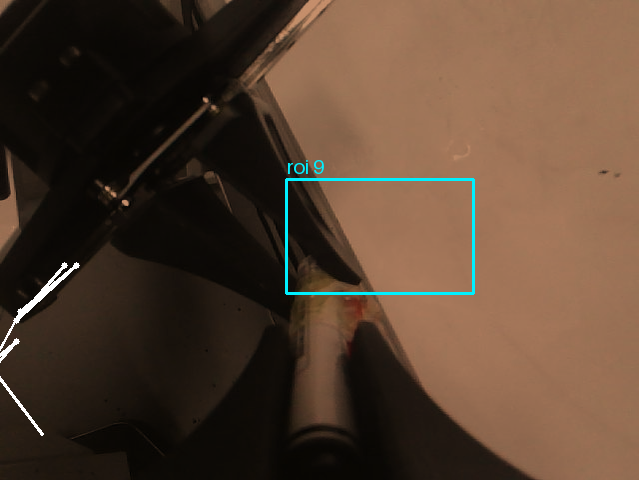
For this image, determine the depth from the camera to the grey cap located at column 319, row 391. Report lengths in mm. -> 88 millimeters
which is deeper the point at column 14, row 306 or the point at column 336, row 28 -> The point at column 336, row 28
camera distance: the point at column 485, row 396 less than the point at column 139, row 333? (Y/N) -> Y
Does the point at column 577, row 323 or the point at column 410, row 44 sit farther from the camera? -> The point at column 410, row 44
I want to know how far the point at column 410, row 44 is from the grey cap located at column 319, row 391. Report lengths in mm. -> 211 millimeters
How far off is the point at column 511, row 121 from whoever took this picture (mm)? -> 212 millimeters
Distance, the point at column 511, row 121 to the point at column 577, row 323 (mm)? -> 87 millimeters
